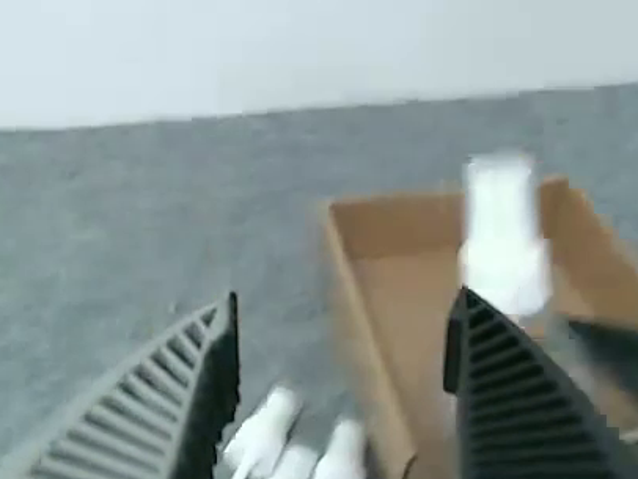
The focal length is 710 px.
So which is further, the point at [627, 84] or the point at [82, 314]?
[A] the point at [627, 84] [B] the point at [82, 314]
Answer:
[A] the point at [627, 84]
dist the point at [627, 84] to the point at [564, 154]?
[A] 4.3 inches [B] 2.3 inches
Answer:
[A] 4.3 inches
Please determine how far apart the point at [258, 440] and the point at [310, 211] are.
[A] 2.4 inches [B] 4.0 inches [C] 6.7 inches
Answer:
[C] 6.7 inches
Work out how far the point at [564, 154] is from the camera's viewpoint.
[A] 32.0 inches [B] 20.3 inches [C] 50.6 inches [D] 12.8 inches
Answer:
[B] 20.3 inches
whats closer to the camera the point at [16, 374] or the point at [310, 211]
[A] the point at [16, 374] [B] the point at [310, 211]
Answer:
[A] the point at [16, 374]
